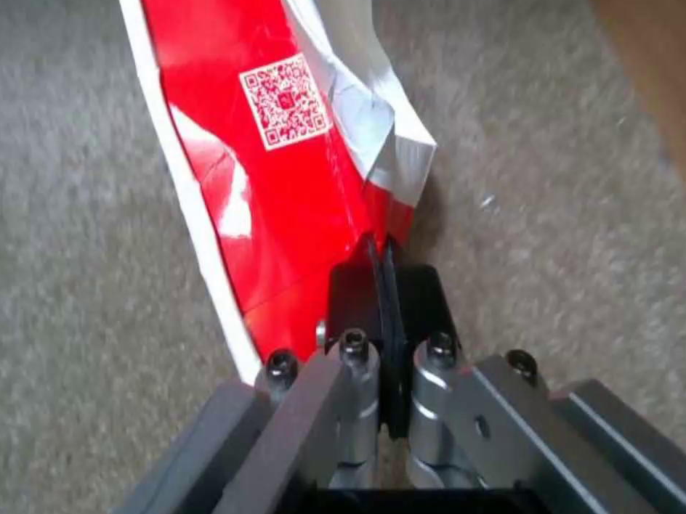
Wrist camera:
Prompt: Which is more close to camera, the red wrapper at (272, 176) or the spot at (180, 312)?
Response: the red wrapper at (272, 176)

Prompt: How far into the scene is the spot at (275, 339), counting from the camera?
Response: 12.7 centimeters

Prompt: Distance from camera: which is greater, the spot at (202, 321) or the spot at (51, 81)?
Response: the spot at (51, 81)

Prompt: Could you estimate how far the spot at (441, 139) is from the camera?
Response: 18.8 centimeters

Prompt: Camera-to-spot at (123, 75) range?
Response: 20.6 centimeters

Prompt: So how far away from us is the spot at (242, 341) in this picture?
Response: 12.7 centimeters

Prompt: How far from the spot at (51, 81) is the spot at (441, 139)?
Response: 22.5 centimeters

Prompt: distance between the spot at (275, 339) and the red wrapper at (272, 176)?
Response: 4.5 centimeters

